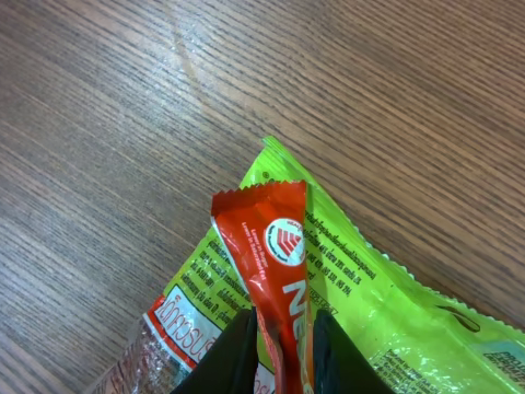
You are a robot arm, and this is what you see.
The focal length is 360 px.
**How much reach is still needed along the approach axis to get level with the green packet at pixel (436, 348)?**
0.5 in

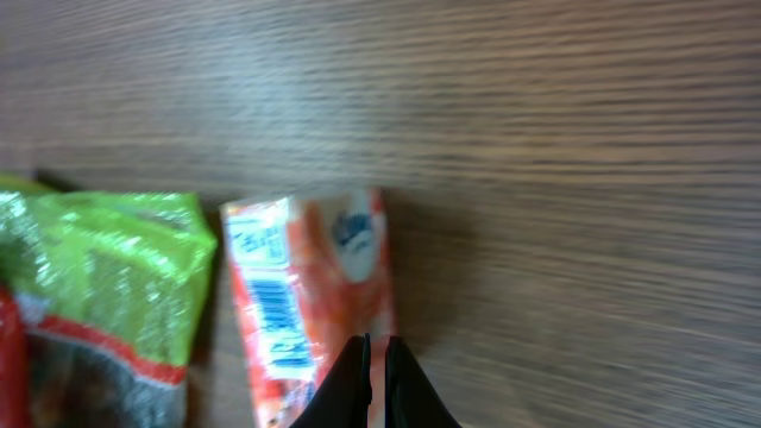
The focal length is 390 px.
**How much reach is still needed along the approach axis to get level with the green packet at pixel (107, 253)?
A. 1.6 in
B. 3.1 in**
B

